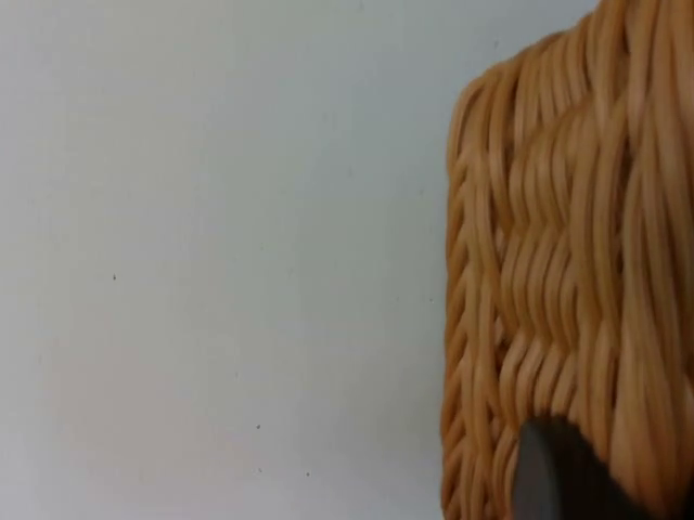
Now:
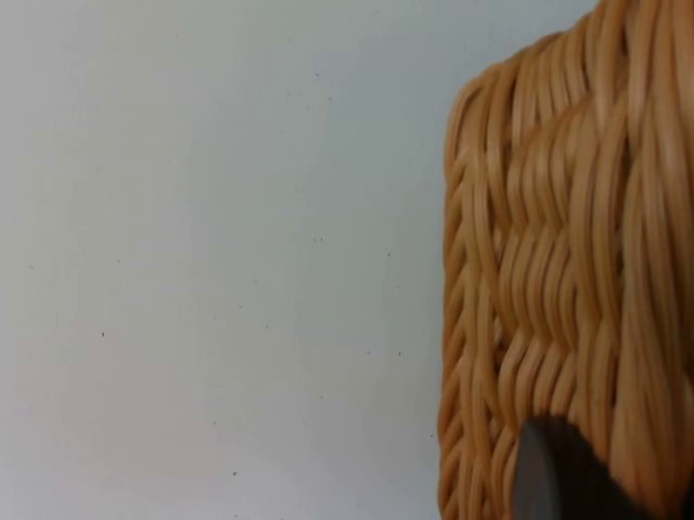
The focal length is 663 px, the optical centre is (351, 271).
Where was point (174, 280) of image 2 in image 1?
[196, 213]
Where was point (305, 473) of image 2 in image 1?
[338, 420]
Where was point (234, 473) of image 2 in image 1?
[264, 421]
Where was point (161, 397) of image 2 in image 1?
[185, 340]
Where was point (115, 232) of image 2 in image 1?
[130, 158]
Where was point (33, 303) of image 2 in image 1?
[42, 237]
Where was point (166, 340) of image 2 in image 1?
[189, 279]
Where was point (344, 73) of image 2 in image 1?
out of view
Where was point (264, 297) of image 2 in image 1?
[293, 232]
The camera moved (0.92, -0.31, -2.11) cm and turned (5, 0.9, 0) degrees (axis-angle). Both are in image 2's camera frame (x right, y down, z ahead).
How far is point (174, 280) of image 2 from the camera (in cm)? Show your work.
Match in image 1: (196, 213)
Lens distortion: small
With the camera's turn undone = (196, 213) rotated by (-5, -0.9, 0) degrees = (186, 271)
Parallax in x = 186 - 174 = 12 px
Pixels from centre = 186 - 351 = -165 px
Depth = (focal length * move right - pixels from centre * move ahead) / parallax = (663 * 0.92 - (-165) * (-2.11)) / 12 = (609.96 - 348.15) / 12 = 261.81 / 12 = 21.8 cm
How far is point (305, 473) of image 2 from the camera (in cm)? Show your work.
Match in image 1: (338, 420)
Lens distortion: small
With the camera's turn undone = (338, 420) rotated by (-5, -0.9, 0) degrees = (327, 482)
Parallax in x = 327 - 305 = 22 px
Pixels from centre = 327 - 351 = -24 px
Depth = (focal length * move right - pixels from centre * move ahead) / parallax = (663 * 0.92 - (-24) * (-2.11)) / 22 = (609.96 - 50.64) / 22 = 559.32 / 22 = 25.4 cm
